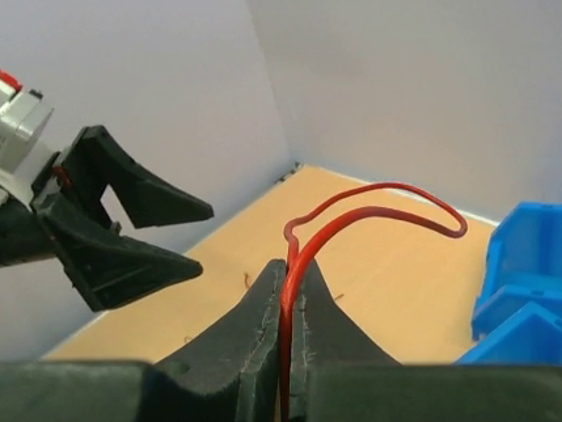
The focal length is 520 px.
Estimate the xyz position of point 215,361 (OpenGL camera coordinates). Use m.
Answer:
(-0.010, -0.022, -0.078)

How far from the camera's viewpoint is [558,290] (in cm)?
61.2

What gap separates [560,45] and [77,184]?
0.49 metres

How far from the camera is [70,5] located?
705 millimetres

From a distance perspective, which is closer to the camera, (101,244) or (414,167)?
(101,244)

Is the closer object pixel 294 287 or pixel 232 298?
pixel 294 287

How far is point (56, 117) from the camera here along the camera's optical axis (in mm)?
735

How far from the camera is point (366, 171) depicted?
0.90 meters

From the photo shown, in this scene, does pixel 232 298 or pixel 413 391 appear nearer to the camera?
pixel 413 391

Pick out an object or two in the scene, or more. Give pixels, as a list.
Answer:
- red cable (387, 186)

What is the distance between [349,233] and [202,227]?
27.6 cm

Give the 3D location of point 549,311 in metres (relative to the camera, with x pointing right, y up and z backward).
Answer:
(0.263, -0.098, -0.490)

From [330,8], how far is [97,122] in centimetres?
38.0

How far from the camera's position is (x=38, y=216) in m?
0.34

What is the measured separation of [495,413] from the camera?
31mm

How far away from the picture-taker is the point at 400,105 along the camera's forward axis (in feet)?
2.47

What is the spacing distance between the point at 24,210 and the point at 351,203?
0.58 metres

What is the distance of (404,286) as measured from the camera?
0.69 meters
